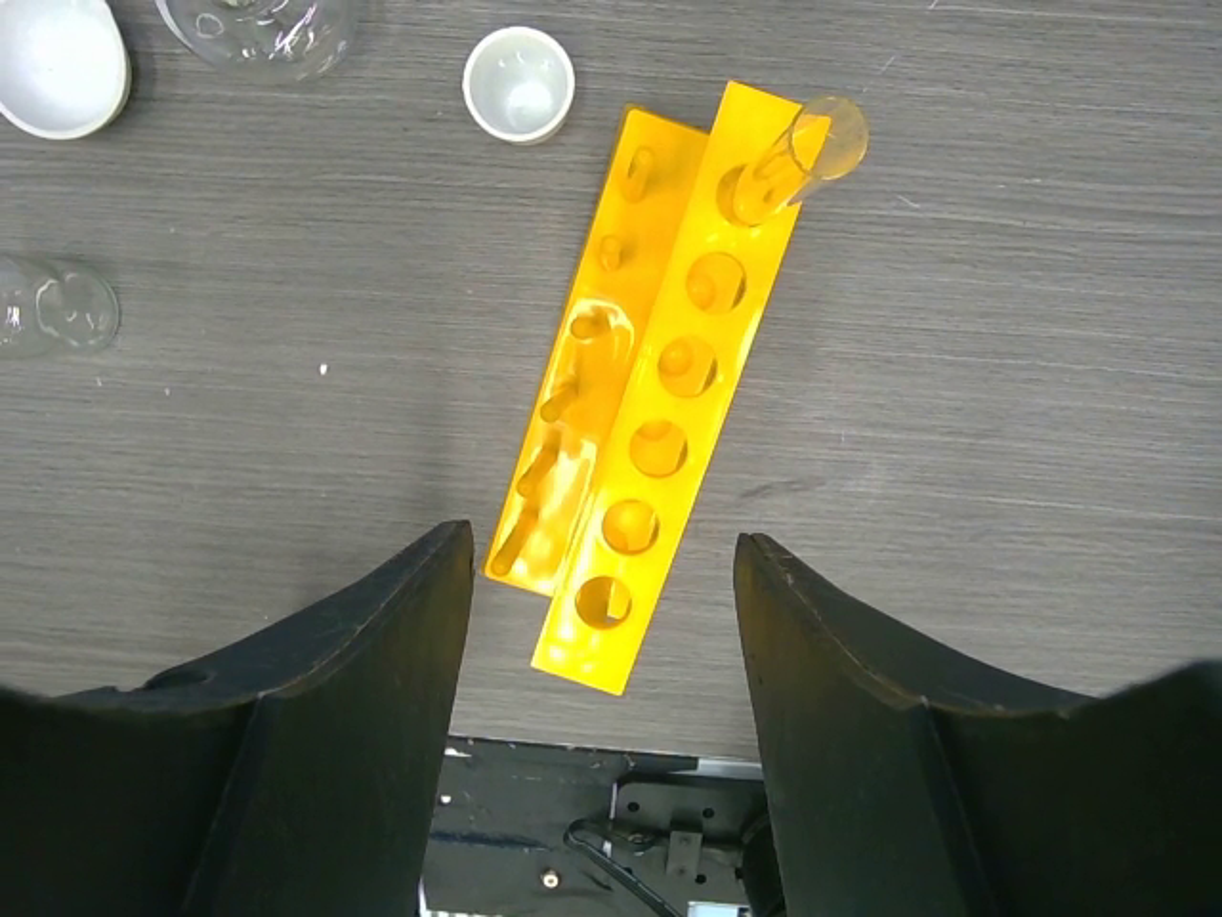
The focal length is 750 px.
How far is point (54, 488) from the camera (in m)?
0.38
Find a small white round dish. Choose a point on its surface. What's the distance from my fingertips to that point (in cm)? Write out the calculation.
Where the fingertips would meet: pixel (599, 548), depth ~ 14.9 cm
Small white round dish: pixel (520, 85), depth ~ 33.3 cm
Forward = object depth - fingertip depth = 33.3 - 14.9 = 18.4 cm
Right of the fingertips ~ -3.9 cm
Down from the fingertips ~ -18.5 cm
Straight-line distance = sqrt(forward**2 + right**2 + down**2) = sqrt(18.4**2 + (-3.9)**2 + (-18.5)**2) = 26.4 cm
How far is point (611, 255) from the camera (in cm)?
34.0
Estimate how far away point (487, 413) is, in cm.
36.8
